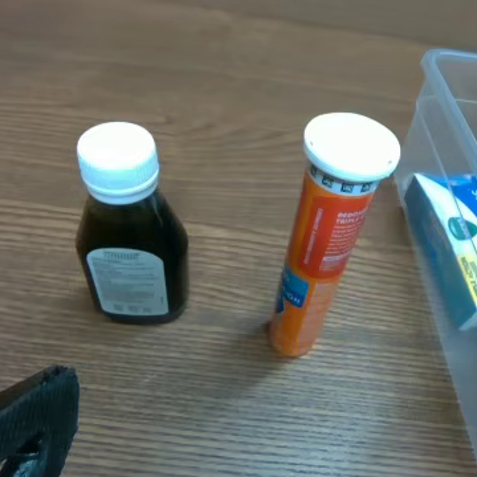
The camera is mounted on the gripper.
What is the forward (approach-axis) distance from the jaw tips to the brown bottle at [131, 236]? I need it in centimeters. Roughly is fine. The brown bottle at [131, 236]: 10 cm.
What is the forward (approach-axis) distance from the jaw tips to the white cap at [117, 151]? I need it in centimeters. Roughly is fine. The white cap at [117, 151]: 9 cm.
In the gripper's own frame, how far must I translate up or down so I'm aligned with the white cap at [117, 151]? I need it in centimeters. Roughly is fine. It's 3 cm up.
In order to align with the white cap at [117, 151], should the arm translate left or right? left
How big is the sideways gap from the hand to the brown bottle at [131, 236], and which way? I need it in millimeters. 64 mm left or so.
